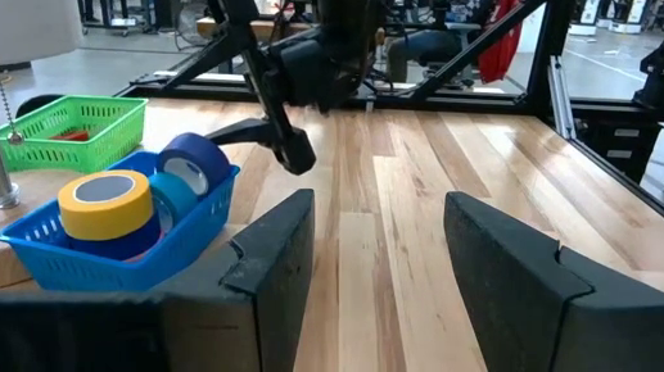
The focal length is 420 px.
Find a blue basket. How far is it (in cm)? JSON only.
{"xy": [66, 270], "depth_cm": 29.0}
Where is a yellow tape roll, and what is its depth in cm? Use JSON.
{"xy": [105, 203], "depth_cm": 29.8}
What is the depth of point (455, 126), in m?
0.71
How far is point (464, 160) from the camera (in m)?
0.57
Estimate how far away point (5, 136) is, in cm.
44.9
